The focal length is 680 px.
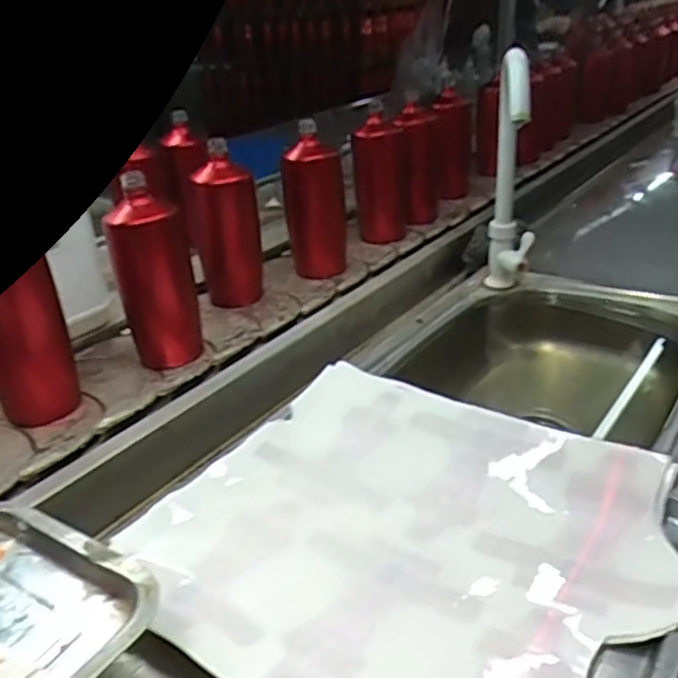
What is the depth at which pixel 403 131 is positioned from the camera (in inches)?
42.27

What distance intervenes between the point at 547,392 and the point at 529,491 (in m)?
0.381

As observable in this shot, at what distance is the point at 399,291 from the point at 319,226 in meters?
0.151

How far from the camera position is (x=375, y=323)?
0.945 m

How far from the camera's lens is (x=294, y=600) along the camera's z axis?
45.9 centimetres

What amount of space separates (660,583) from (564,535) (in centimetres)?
7.2

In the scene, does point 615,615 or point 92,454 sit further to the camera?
point 92,454

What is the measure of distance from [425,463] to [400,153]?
65.3 cm

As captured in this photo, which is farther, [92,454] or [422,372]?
[422,372]

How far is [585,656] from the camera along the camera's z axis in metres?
0.404

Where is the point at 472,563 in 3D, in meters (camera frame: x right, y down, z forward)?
(0.095, 0.160, 0.482)

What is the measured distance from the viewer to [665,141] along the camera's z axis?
180.2cm

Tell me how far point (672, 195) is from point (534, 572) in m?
1.278

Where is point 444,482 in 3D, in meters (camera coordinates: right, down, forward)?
(0.087, 0.118, 0.556)

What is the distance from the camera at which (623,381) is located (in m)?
0.820

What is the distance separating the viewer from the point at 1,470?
61.6 cm

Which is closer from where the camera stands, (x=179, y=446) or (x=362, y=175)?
(x=179, y=446)

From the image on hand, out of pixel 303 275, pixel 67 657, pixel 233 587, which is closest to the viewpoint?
pixel 67 657

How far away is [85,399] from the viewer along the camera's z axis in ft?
2.344

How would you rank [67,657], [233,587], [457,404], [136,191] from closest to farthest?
[67,657]
[233,587]
[457,404]
[136,191]

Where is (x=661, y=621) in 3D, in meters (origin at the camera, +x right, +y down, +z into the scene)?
(0.194, 0.170, 0.406)

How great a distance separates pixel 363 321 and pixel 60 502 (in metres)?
0.459

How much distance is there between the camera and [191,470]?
684 mm
